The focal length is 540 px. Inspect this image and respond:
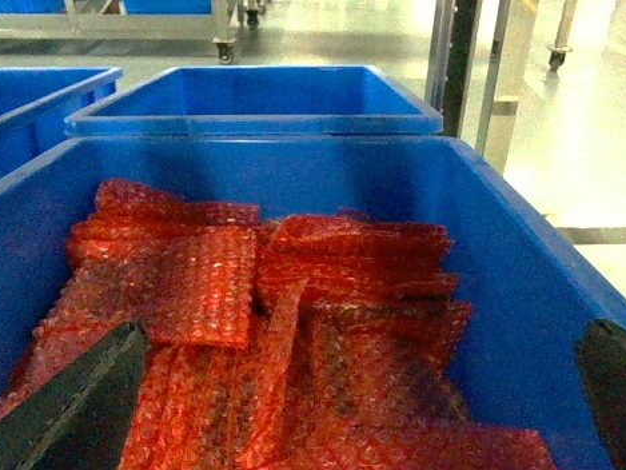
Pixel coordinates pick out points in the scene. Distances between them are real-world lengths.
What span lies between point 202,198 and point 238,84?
47.5 centimetres

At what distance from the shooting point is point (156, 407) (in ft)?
0.909

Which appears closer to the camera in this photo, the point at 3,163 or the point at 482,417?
the point at 482,417

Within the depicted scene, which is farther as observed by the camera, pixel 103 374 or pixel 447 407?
pixel 447 407

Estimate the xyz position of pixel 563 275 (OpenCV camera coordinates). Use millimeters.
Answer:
(117, 19, 250)

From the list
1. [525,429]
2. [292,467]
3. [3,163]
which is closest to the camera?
[292,467]

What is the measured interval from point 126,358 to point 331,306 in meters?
0.298

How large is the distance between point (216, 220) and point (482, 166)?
0.217 meters

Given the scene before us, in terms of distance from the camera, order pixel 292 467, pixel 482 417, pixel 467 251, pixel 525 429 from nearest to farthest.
1. pixel 292 467
2. pixel 525 429
3. pixel 482 417
4. pixel 467 251

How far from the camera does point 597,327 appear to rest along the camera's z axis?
0.099 metres

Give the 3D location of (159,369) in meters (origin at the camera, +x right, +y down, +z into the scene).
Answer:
(-0.086, 0.075, 0.300)

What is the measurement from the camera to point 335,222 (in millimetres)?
408

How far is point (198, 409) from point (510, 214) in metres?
0.210

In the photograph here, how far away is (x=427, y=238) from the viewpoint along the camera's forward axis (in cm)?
40.4

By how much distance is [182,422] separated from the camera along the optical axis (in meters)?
0.273

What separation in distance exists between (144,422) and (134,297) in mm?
112

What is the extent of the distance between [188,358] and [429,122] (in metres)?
0.313

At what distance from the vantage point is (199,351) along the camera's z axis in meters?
0.325

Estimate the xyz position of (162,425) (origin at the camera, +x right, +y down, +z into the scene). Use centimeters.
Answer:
(-7.6, 9.5, 27.0)

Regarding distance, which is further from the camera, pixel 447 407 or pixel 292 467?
pixel 447 407

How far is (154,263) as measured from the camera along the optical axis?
0.385 meters

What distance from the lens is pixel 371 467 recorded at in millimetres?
226

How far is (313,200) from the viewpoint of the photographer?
495mm
